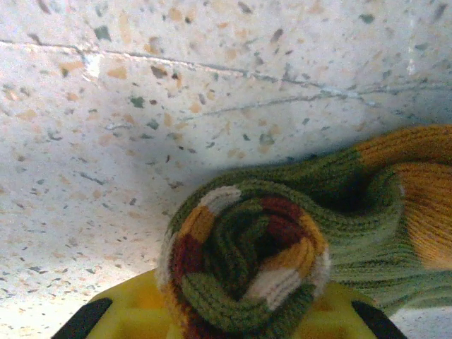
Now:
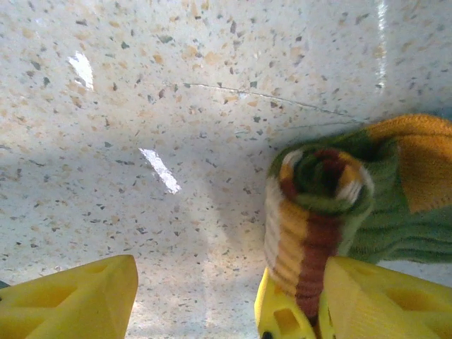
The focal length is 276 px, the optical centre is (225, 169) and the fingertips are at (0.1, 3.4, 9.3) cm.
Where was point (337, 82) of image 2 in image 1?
[275, 17]
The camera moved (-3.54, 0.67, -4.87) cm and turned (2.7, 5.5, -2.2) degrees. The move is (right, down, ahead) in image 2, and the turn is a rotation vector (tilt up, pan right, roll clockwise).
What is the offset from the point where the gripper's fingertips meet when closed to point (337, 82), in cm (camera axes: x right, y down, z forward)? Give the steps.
In image 1: (275, 17)
Lens distortion: small
Without the rotation = (275, 17) rotated by (-2.7, -5.5, 2.2) degrees = (252, 37)
Shift in x = 252 - 337 = -85 px
Pixels from centre = 252 - 225 = 27 px
Depth = (focal length * move right - pixels from centre * move ahead) / shift = (276 * (-3.54) - 27 * (-4.87)) / (-85) = (-977.04 - (-131.49)) / (-85) = -845.55 / (-85) = 9.9 cm
Right of the camera = (x - centre x) * depth / focal length = (337 - 225) * 9.9 / 276 = 4.0 cm
Down from the camera = (y - centre y) * depth / focal length = (82 - 169) * 9.9 / 276 = -3.1 cm
Offset = (right, down, depth) - fingertips = (4.0, -3.1, 9.9) - (0.1, 3.4, 9.3) = (3.9, -6.5, 0.6) cm
Is that point where the fingertips would close? no
